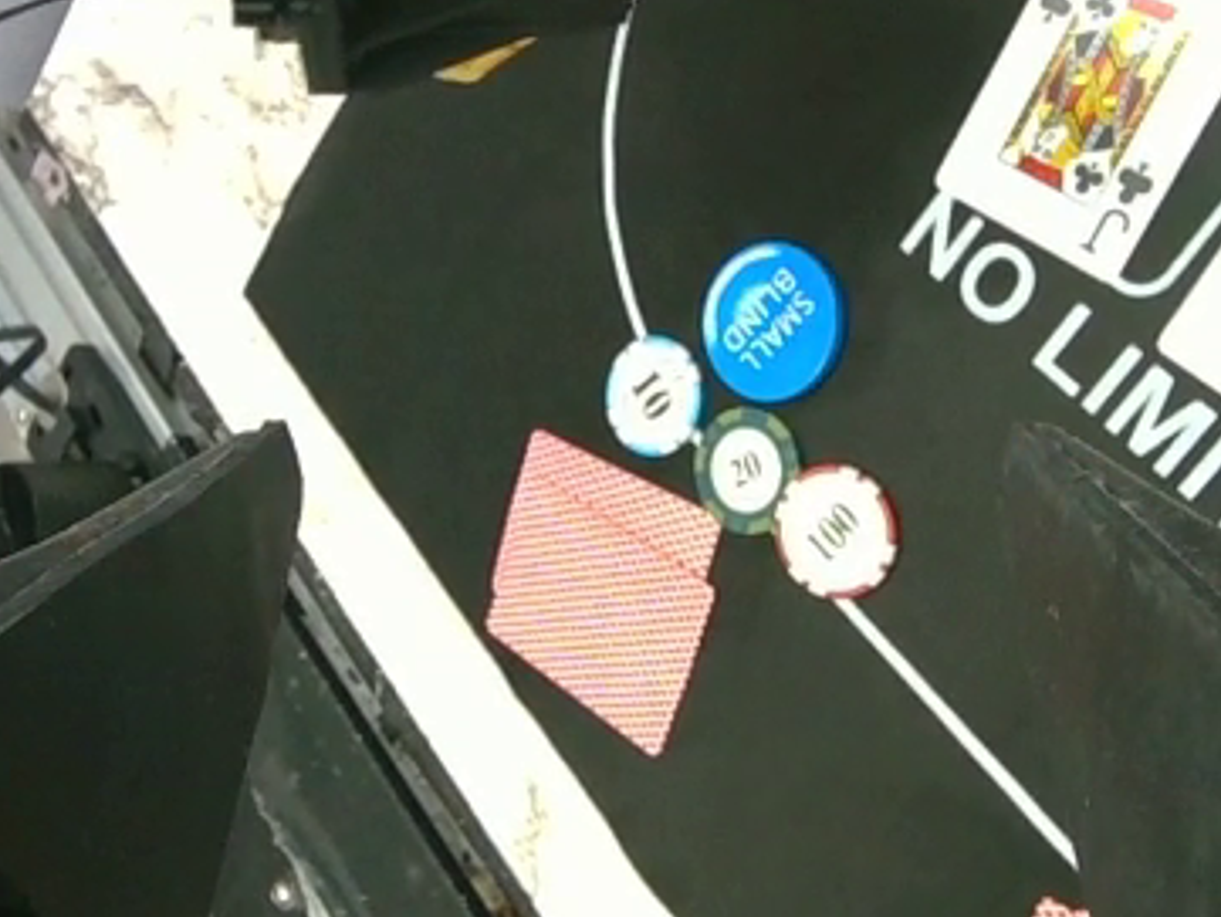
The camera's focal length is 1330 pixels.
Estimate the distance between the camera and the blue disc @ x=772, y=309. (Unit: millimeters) About 419 millimeters
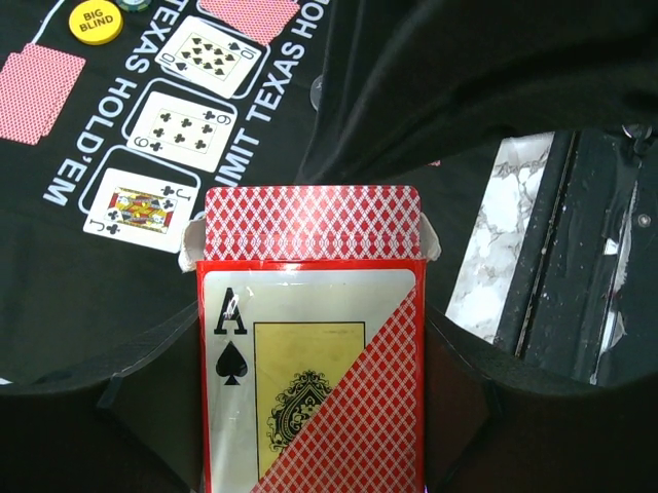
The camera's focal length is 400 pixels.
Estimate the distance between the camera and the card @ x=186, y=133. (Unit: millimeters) About 380 millimeters
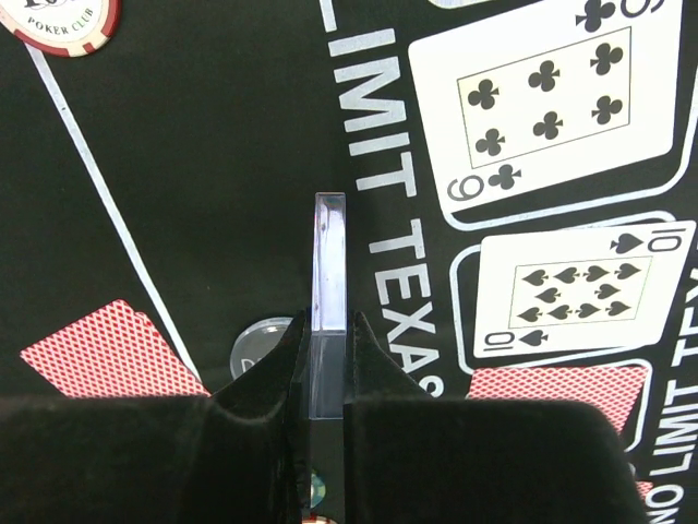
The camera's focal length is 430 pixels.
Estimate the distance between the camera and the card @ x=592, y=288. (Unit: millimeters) About 186 millimeters
